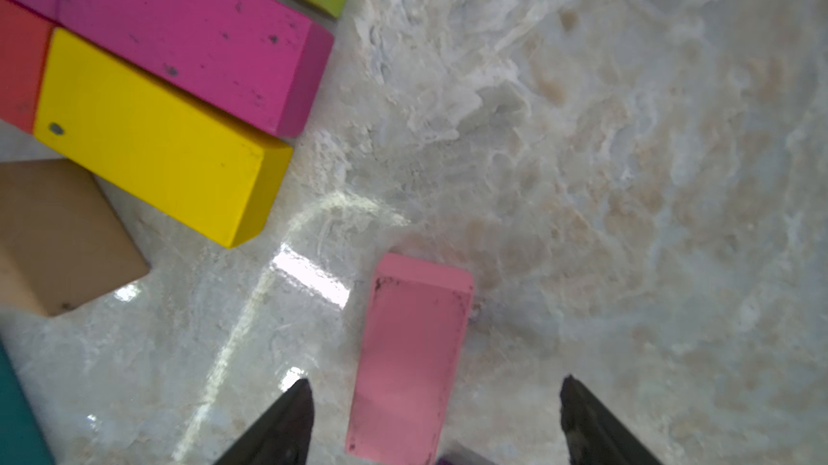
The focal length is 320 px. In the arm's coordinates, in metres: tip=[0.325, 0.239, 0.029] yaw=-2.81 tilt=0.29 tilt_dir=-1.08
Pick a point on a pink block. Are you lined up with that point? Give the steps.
Pink block: pixel (409, 362)
Spot straight below the gripper: (444, 392)
Gap right in the image ≈ -0.011 m
Gap up in the image ≈ 0.009 m
Image right, in the arm's axes = (cos(yaw), sin(yaw)) = (cos(-2.81), sin(-2.81)) = (-0.946, -0.326)
Image up, in the arm's axes = (-sin(yaw), cos(yaw)) = (0.326, -0.946)
Move = gap right × image right + gap up × image up = -0.011 × (-0.946, -0.326) + 0.009 × (0.326, -0.946) = (0.013, -0.005) m
New position = tip + move = (0.325, 0.239) + (0.013, -0.005) = (0.338, 0.234) m
Length of the move = √(0.013² + (-0.005)²) = 0.014 m
Lined up (within 0.02 m)? 0.014 < 0.02, so yes
